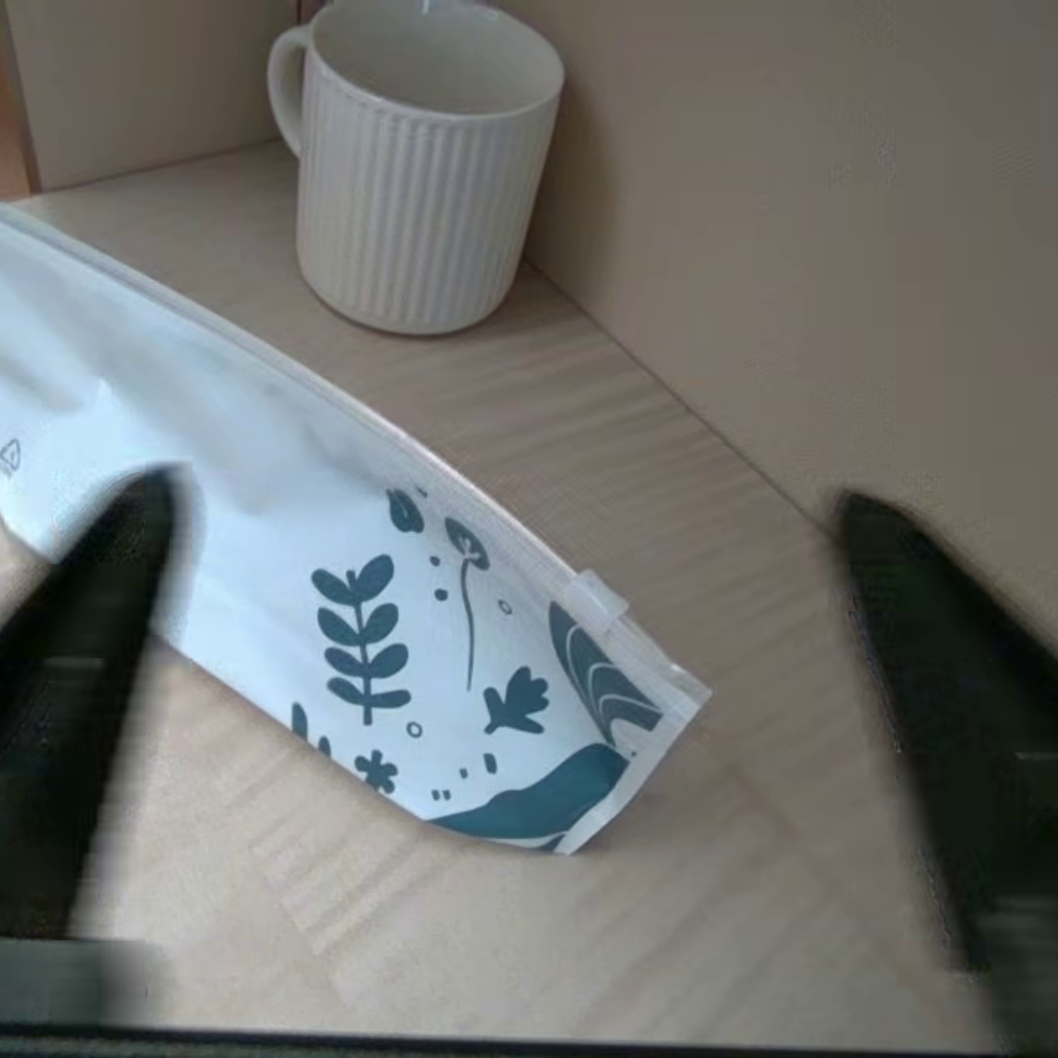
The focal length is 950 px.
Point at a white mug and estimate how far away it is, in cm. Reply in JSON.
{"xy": [418, 122], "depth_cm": 30.0}
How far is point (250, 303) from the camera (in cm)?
37.4
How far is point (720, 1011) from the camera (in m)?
0.219
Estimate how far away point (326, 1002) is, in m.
0.212
